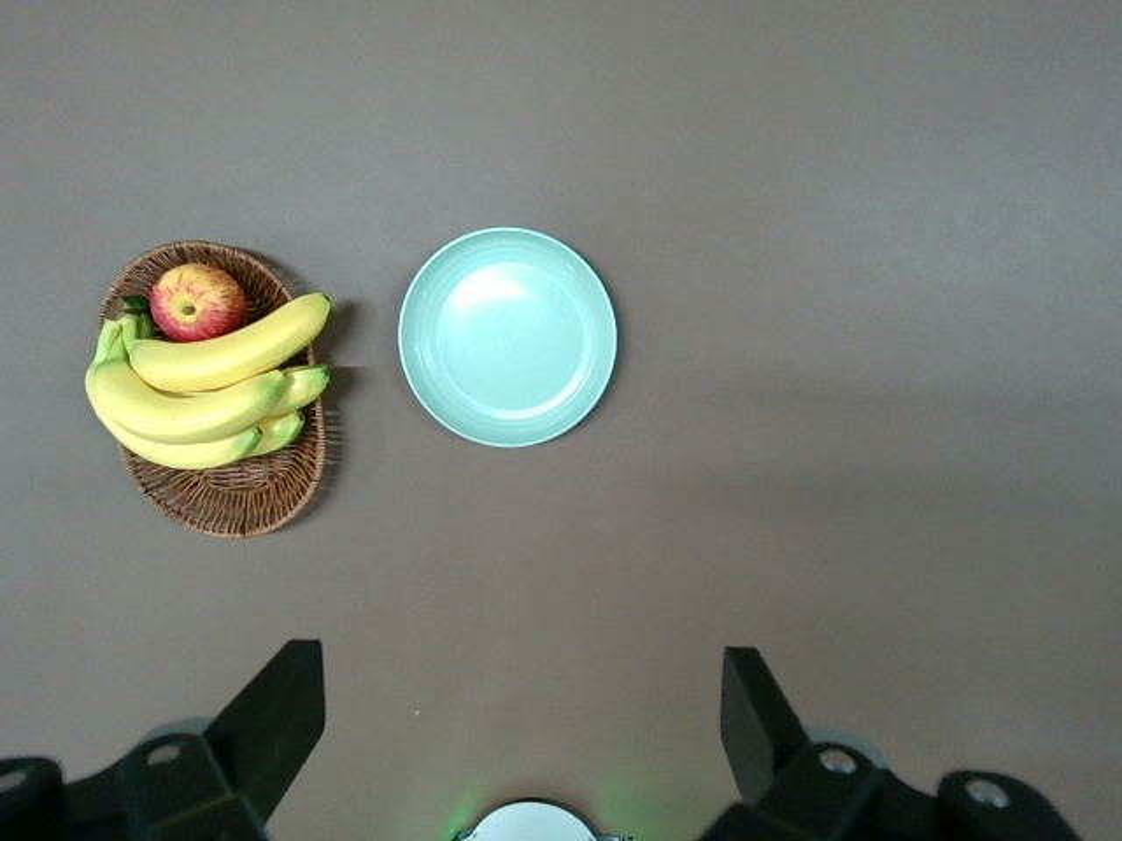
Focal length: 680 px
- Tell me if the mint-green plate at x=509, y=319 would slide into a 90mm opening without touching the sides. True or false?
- false
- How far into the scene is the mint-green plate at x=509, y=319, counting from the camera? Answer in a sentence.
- From the lens, the mint-green plate at x=509, y=319 is about 631mm away.
